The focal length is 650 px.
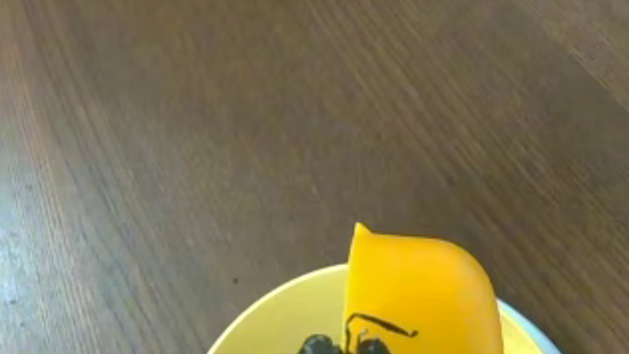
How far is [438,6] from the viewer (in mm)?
380

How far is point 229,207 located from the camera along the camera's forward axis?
1.111 ft

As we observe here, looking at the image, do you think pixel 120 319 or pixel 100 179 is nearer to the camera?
pixel 120 319

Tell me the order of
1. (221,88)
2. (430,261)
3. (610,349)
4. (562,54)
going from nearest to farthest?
(430,261)
(610,349)
(562,54)
(221,88)

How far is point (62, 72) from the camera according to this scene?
41.3 centimetres

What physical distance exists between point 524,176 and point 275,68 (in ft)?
0.513

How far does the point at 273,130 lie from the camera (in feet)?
1.173

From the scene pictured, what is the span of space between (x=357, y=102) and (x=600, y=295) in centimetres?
15.8

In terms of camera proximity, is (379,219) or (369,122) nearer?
(379,219)

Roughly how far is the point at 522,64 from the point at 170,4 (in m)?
0.231

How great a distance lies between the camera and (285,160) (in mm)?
346

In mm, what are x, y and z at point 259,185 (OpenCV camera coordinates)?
(-28, 4, 341)

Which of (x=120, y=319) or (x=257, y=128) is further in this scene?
(x=257, y=128)

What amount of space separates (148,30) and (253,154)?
0.128 metres

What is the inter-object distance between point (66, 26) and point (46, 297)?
19.2 centimetres

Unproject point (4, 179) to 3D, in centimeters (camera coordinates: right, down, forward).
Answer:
(-17.6, 0.1, 37.9)

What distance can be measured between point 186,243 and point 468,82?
172 mm

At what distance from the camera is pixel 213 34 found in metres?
0.405

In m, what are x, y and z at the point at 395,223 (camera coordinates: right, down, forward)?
(0.039, 0.022, 0.315)

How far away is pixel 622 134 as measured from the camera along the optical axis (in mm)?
313

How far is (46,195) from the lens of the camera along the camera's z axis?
0.367 metres

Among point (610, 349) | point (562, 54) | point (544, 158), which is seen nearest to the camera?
point (610, 349)

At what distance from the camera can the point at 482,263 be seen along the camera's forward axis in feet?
0.970
